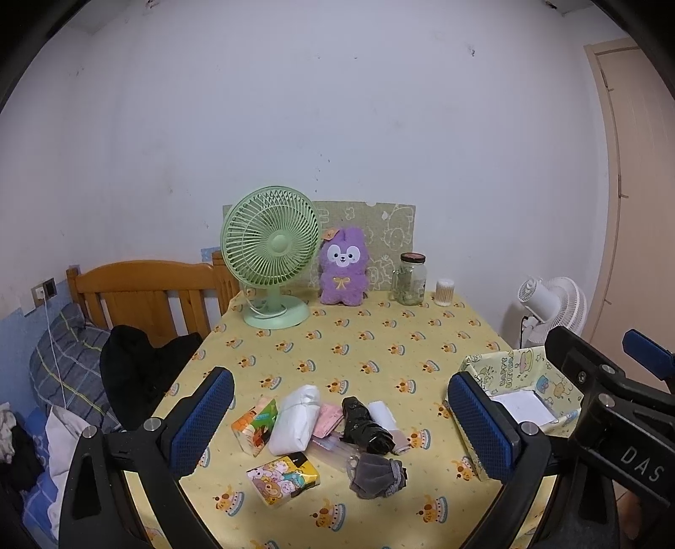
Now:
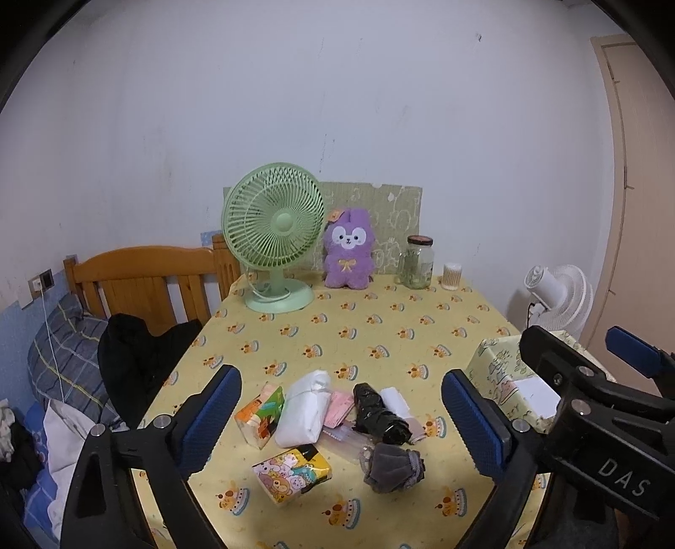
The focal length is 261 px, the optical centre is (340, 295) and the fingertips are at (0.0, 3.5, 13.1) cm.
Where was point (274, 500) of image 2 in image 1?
[266, 502]
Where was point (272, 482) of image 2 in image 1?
[264, 486]
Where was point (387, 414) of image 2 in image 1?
[373, 426]
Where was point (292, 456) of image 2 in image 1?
[283, 463]
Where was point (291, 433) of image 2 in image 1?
[282, 442]
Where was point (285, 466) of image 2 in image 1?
[276, 472]
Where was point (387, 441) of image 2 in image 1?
[370, 451]
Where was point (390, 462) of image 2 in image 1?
[373, 470]
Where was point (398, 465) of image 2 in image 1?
[380, 473]
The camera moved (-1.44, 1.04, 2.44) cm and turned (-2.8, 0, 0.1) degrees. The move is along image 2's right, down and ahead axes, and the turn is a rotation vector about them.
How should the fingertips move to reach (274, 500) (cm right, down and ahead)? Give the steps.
Match in image 1: (266, 502)
Lens distortion: too large to triangulate
Estimated depth ≈ 19.0 cm
Right of the camera ≈ -6.4 cm
Down from the camera ≈ 20.0 cm
From the fingertips = (right, down, depth) − fingertips = (-6.4, 20.0, 19.0) − (0.0, 3.5, 13.1) = (-6.4, 16.5, 5.9) cm
Would closing now pinch that exact spot? no
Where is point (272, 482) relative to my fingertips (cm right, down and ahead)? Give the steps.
Match in image 1: (264, 486)
Lens distortion: too large to triangulate
Estimated depth ≈ 20.5 cm
Right of the camera ≈ -6.8 cm
Down from the camera ≈ 18.8 cm
From the fingertips = (right, down, depth) − fingertips = (-6.8, 18.8, 20.5) − (0.0, 3.5, 13.1) = (-6.8, 15.3, 7.4) cm
Would closing now pinch that exact spot? no
